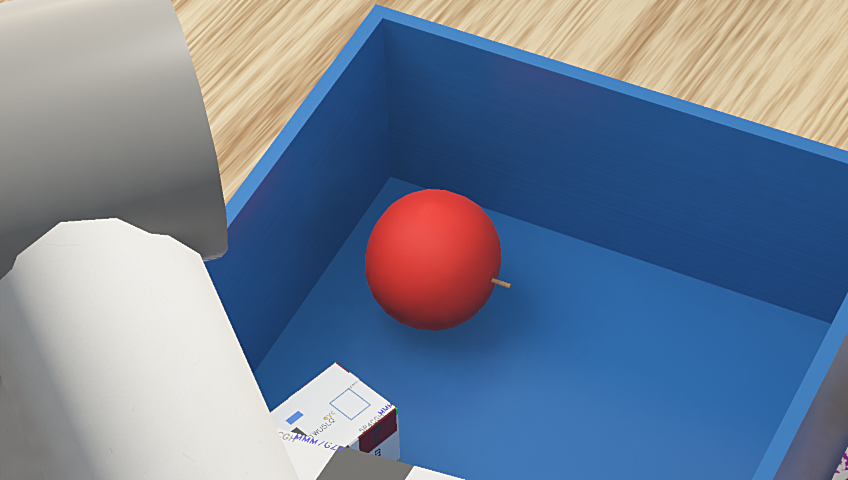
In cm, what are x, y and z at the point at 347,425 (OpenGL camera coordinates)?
(-3.7, -8.9, -127.5)

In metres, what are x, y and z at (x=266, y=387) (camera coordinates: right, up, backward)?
(-0.081, -0.076, -1.363)

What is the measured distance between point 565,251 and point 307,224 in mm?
145

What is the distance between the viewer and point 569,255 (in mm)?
1420

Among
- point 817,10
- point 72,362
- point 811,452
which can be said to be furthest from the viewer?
point 817,10

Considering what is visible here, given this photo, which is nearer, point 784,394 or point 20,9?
point 20,9

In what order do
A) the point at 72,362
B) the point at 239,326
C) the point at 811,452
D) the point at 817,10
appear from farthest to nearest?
the point at 817,10
the point at 239,326
the point at 811,452
the point at 72,362

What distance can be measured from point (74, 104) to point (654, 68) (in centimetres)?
88.5

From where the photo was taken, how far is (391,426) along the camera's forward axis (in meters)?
1.288

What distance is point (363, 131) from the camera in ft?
4.610

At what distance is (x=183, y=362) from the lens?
67.6 cm

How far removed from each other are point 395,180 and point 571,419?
0.636 ft

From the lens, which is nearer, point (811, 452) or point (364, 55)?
point (811, 452)

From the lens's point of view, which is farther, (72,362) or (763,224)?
(763,224)

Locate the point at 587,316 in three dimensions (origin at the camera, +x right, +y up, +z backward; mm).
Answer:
(85, -40, -1390)

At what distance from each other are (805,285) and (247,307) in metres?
0.288

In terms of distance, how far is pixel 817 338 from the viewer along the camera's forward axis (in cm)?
137.6

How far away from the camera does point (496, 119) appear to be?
4.569 feet

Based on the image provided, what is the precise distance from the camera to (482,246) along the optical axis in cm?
134.7

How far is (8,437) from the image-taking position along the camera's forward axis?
29.99 inches

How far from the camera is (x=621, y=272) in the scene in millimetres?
1411

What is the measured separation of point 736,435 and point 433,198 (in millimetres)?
194

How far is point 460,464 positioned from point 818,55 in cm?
36.3
